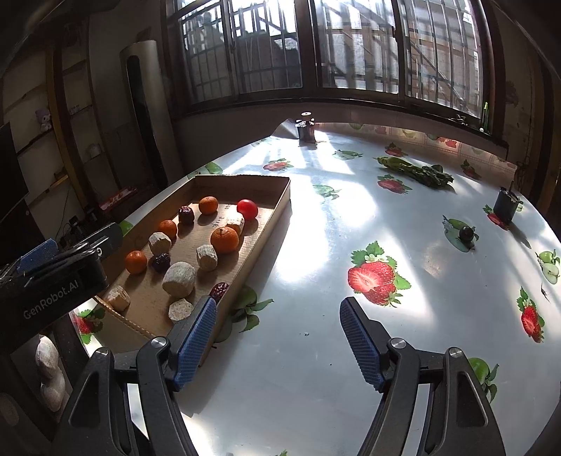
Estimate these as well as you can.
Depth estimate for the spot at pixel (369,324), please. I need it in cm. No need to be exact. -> roughly 9 cm
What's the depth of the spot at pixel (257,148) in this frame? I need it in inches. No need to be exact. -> roughly 24 in
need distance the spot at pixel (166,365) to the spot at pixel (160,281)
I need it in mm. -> roughly 206 mm
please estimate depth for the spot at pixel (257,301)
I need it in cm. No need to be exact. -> roughly 21 cm
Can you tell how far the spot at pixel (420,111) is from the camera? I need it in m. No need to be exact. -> roughly 0.87 m
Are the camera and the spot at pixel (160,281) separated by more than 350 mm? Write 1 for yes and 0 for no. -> 0
